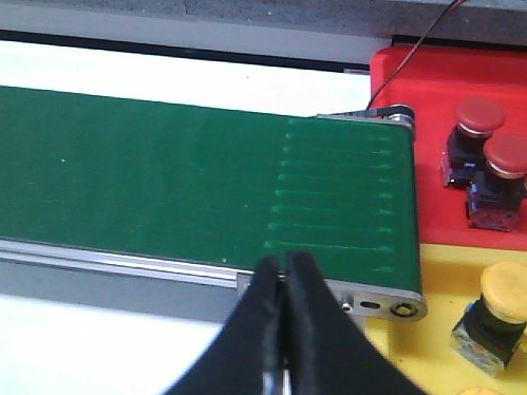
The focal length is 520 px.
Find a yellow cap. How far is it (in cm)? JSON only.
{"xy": [516, 295], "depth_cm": 29.2}
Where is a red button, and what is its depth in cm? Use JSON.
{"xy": [478, 113], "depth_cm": 41.1}
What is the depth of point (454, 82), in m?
0.555
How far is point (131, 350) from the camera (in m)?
0.350
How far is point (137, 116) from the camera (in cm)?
41.3
